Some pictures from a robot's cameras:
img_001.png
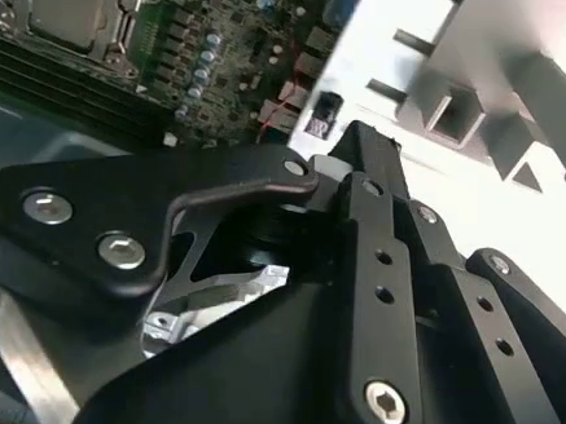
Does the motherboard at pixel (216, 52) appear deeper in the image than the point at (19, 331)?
Yes.
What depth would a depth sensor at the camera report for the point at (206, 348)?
72 mm.
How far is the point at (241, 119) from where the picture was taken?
367 mm.
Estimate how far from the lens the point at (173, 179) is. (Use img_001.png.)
95 mm.
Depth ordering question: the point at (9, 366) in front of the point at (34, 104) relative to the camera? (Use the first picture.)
Yes.
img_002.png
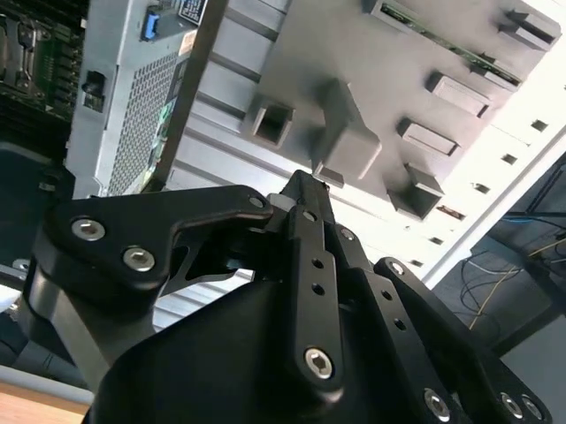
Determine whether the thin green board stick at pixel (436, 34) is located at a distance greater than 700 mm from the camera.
No.
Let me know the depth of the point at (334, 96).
299 mm.
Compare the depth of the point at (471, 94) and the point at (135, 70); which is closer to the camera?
The point at (135, 70).
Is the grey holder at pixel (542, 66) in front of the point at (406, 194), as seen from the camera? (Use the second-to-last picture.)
No.
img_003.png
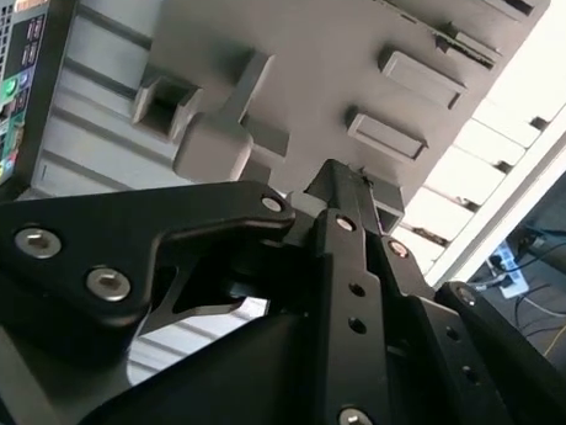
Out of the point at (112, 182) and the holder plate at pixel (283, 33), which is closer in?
The holder plate at pixel (283, 33).
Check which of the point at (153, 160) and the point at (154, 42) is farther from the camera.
The point at (153, 160).
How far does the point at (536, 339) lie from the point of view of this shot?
1513 mm.
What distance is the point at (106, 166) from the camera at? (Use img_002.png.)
209 mm.
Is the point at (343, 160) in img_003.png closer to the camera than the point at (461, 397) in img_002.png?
No.
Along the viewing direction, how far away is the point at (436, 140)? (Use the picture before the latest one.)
336 mm.
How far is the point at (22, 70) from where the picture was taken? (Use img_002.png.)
310 mm.
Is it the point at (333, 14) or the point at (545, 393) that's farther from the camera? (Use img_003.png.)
The point at (333, 14).
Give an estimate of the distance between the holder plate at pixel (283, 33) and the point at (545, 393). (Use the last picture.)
276 mm.
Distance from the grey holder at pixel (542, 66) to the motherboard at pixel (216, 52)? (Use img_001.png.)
215 mm.
